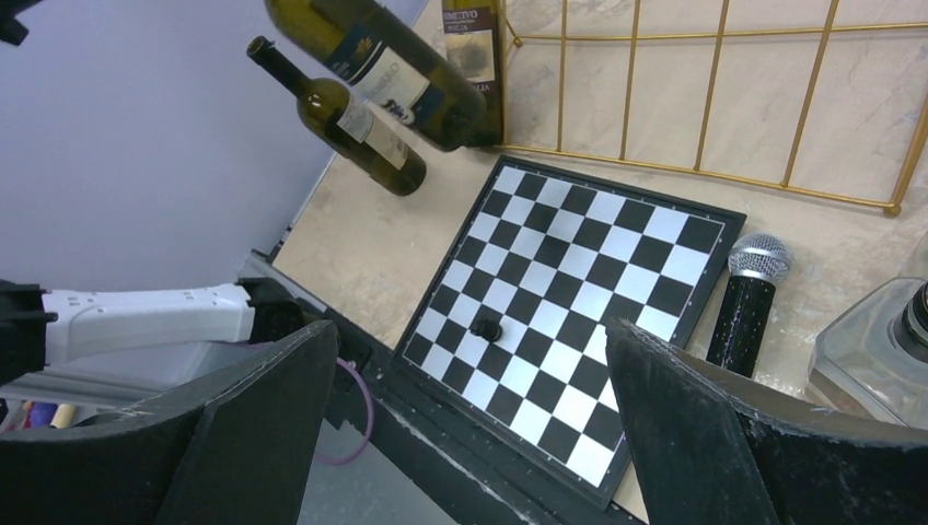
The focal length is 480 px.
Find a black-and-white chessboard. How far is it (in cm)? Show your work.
Position in the image: (581, 251)
Opposite edges: (498, 435), (619, 185)
Size in the image = √((619 − 498)² + (435 − 185)²) = 278 px
Real size ≈ 31.1 cm
Distance from the camera = focal length × real size ÷ size in the image = 480 × 31.1 ÷ 278 = 53.7 cm
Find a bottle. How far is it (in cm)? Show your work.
Position in the image: (336, 115)
Opposite edges: (249, 46), (420, 182)
Size in the image = √((420 − 249)² + (182 − 46)²) = 218 px
Real size ≈ 28.7 cm
Distance from the camera = focal length × real size ÷ size in the image = 480 × 28.7 ÷ 218 = 63.2 cm
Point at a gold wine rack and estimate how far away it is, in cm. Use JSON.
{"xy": [697, 170], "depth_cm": 51.8}
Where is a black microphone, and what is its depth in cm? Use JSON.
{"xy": [758, 257], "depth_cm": 42.0}
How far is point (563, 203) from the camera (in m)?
0.57
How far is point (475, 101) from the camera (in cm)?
45.9
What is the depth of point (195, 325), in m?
0.55
